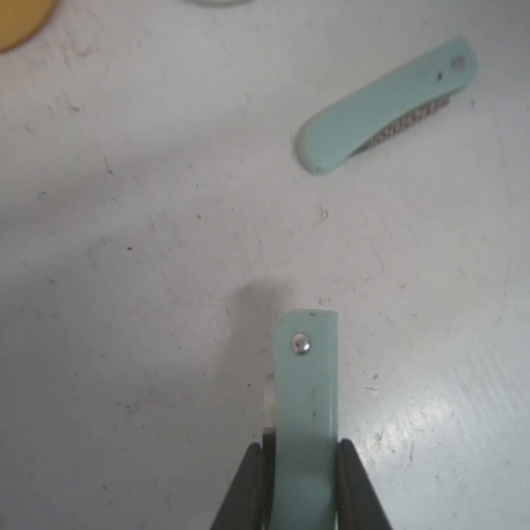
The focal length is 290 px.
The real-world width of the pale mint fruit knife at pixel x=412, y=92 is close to 22 mm.
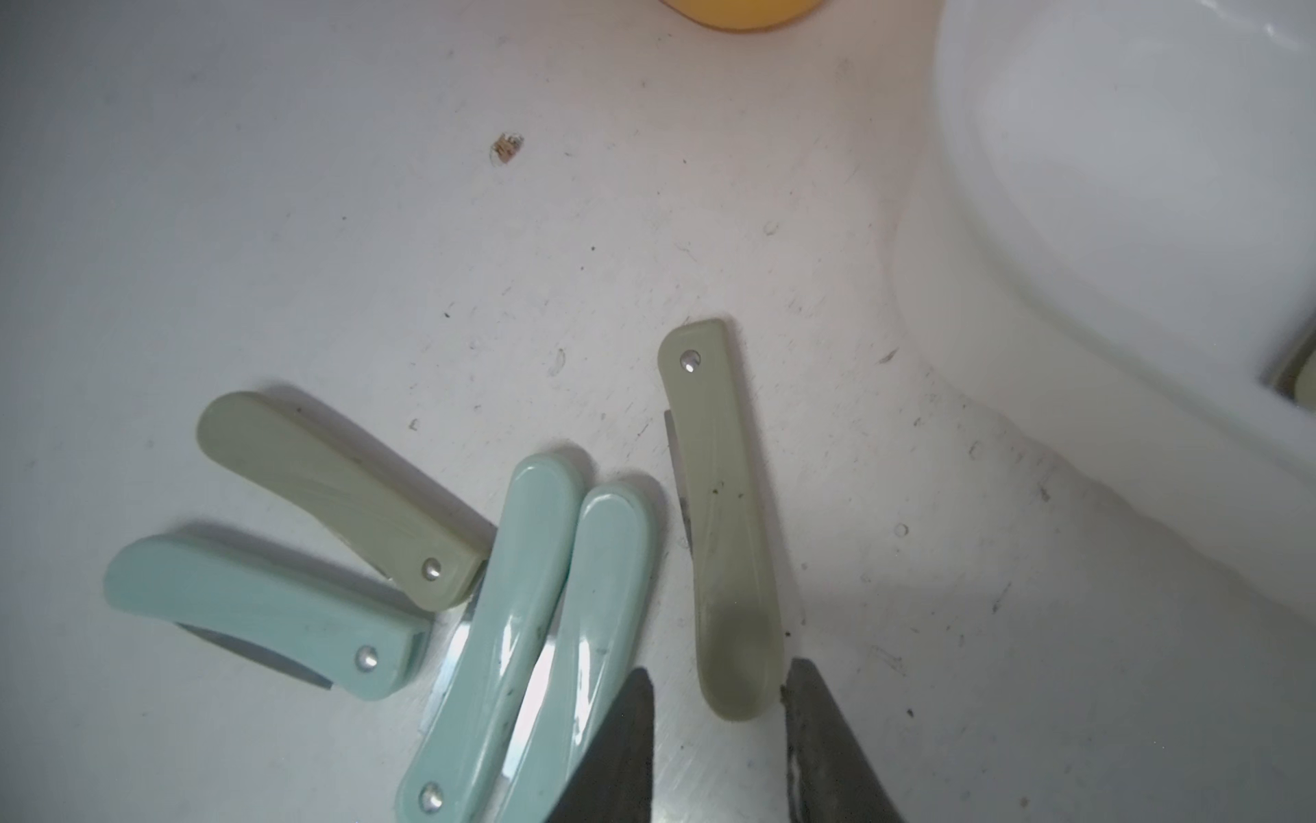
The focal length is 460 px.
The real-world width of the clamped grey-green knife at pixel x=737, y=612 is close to 21 mm.
